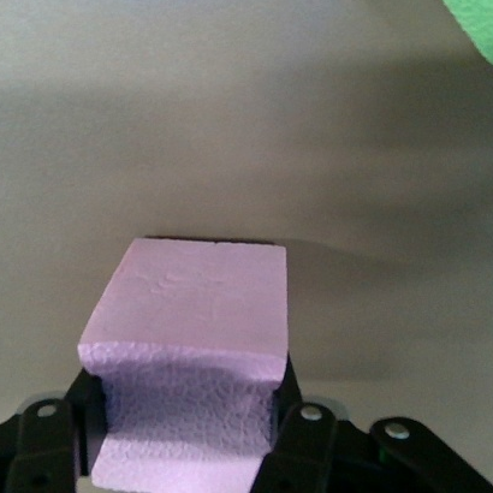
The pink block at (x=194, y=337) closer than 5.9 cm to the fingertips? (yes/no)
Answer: Yes.
